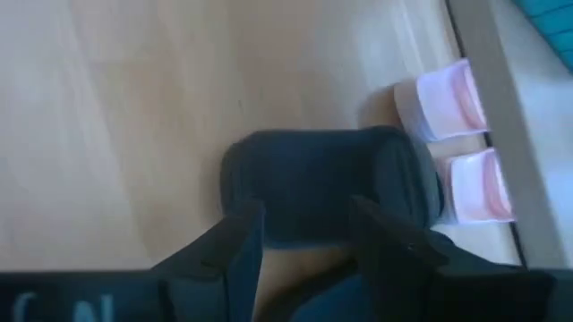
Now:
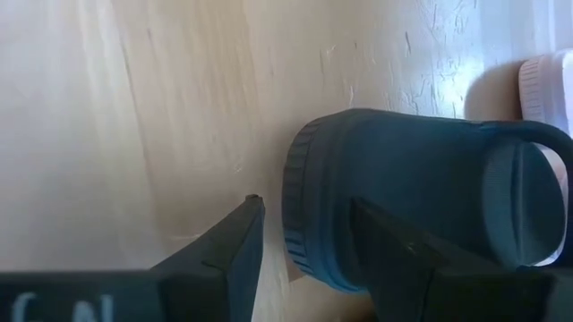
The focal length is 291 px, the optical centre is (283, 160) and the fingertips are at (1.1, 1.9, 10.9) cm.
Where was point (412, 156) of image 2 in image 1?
[307, 155]
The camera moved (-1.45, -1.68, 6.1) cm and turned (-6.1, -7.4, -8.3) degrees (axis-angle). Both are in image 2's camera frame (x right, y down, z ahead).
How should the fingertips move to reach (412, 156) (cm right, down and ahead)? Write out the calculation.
Match in image 1: (307, 155)
Lens distortion: small
Without the rotation = (307, 155) rotated by (6.1, 7.4, 8.3) degrees = (348, 130)
Parallax in x = 348 − 412 = -64 px
Pixels from centre = 348 − 283 = 65 px
Depth = (focal length × move right − pixels from centre × move ahead) ÷ parallax = (291 × (-1.45) − 65 × 6.1) ÷ (-64) = (-421.95 − 396.5) ÷ (-64) = -818.45 ÷ (-64) = 12.8 cm
Right of the camera = (x − centre x) × depth ÷ focal length = (412 − 283) × 12.8 ÷ 291 = 5.7 cm
Down from the camera = (y − centre y) × depth ÷ focal length = (156 − 160) × 12.8 ÷ 291 = -0.2 cm
From the fingertips = (right, down, depth) − fingertips = (5.7, -0.2, 12.8) − (1.1, 1.9, 10.9) = (4.6, -2.1, 1.9) cm
If I closed now, would that point be between the fingertips? no
